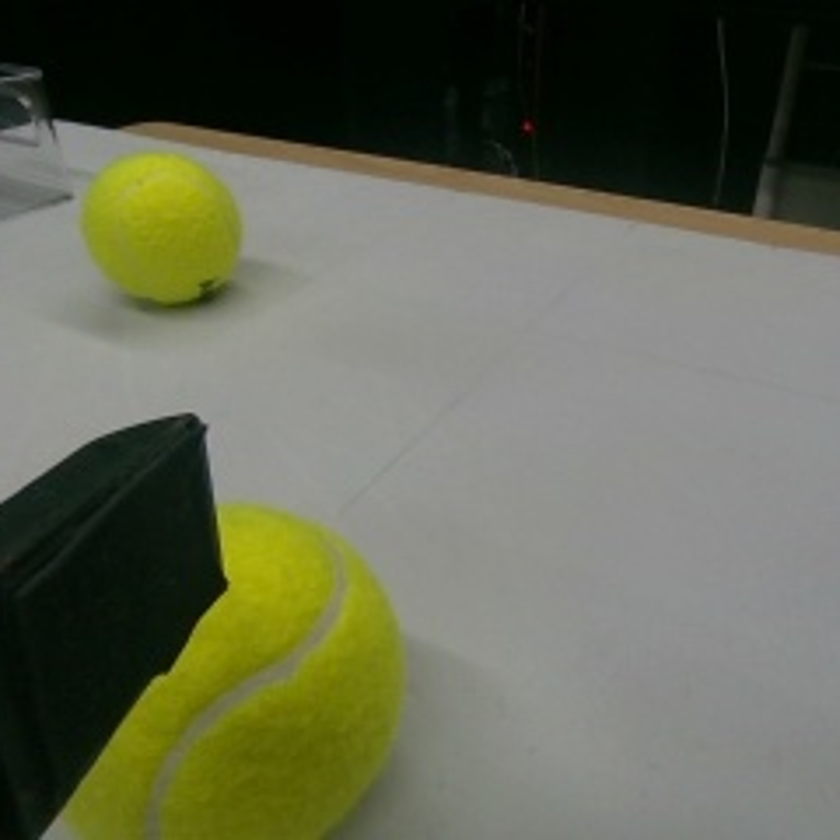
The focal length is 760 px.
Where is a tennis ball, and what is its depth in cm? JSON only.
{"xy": [162, 215], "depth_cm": 31.1}
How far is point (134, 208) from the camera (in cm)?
30.8
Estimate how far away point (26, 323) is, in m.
0.332
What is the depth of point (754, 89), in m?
1.502
